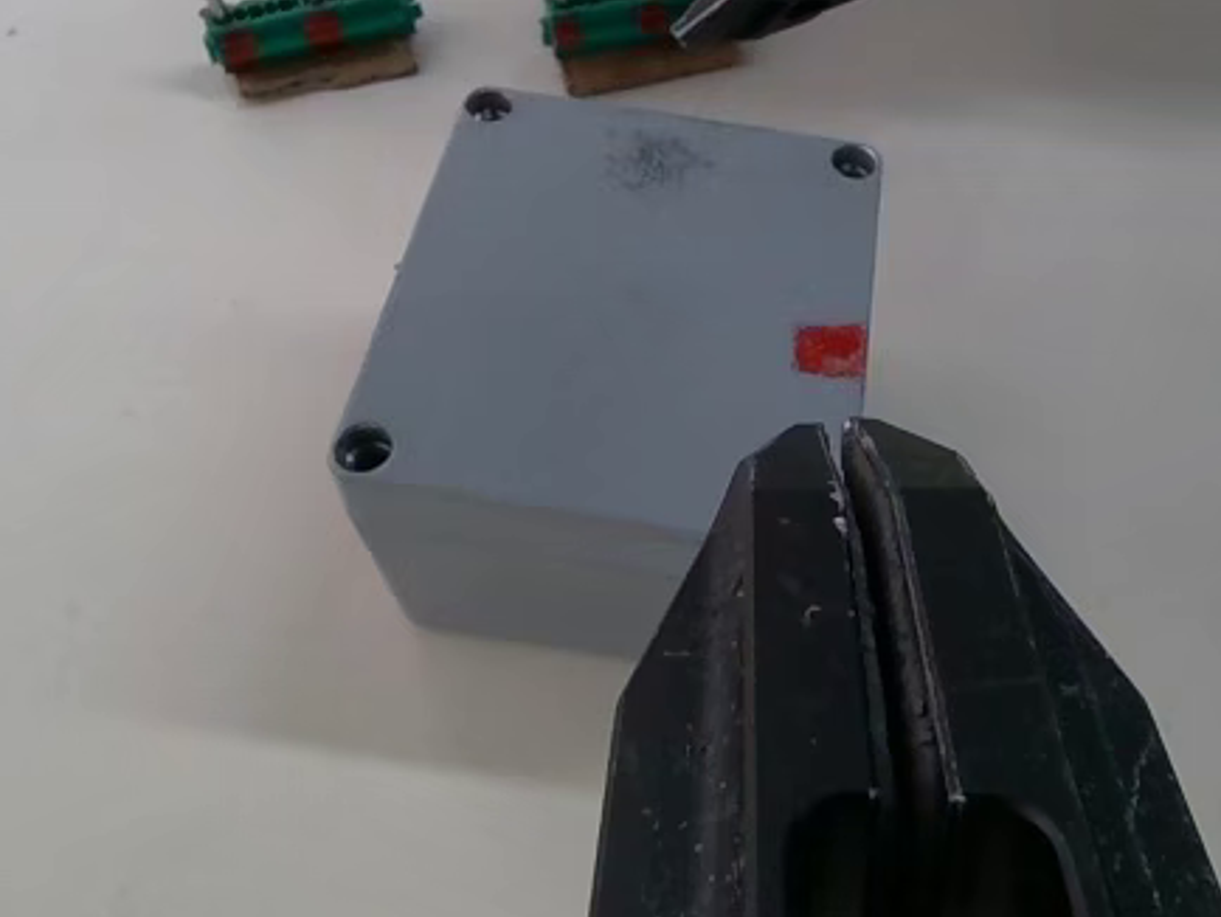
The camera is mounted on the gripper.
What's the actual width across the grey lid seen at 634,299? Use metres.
About 0.069 m across.

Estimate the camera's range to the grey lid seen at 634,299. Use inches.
The depth is 6.5 in.

